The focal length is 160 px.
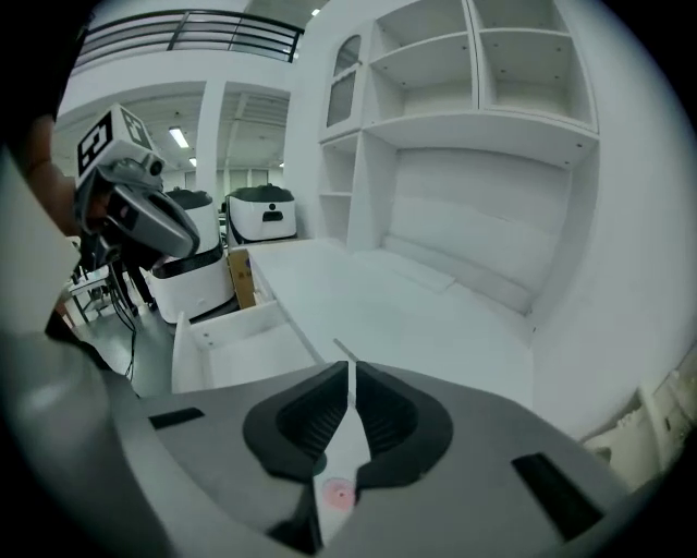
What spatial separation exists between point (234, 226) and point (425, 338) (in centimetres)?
145.1

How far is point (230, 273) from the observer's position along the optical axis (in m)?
1.047

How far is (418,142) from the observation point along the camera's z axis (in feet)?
1.661

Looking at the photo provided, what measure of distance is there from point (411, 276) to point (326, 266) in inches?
11.89

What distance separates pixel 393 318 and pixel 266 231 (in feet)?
4.012

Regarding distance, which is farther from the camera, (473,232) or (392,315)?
(473,232)

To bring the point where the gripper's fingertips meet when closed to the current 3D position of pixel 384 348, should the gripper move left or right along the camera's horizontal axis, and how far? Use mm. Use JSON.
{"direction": "right", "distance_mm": 68}

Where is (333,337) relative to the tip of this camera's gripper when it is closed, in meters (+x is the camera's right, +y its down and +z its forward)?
(-0.024, 0.049, 0.179)

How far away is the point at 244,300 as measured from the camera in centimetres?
101.7

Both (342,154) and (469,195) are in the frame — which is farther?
(342,154)

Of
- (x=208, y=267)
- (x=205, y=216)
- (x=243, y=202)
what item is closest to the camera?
(x=205, y=216)

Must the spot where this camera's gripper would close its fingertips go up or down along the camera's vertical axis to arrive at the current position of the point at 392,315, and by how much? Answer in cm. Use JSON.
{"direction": "down", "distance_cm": 2.6}

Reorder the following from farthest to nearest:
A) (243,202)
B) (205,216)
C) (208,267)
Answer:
(243,202), (208,267), (205,216)

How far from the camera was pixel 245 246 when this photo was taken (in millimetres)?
932

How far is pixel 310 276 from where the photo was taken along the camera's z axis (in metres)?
0.492

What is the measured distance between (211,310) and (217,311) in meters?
0.042

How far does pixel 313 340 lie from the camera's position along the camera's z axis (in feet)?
0.896

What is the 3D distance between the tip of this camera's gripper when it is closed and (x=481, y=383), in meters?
0.283

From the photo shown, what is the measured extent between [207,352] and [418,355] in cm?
50.0

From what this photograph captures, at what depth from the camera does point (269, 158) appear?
3817 mm

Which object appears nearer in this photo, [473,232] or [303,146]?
[473,232]

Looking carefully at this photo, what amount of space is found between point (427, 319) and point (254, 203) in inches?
51.65

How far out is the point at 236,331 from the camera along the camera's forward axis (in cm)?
37.5

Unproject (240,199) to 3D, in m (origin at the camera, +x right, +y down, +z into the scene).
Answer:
(-0.837, -0.611, 1.033)

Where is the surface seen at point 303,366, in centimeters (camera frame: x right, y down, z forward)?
(-11.3, 20.5, 35.6)

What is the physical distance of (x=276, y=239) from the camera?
50.45 inches

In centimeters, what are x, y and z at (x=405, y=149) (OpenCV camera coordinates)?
(25.3, -60.2, 61.7)
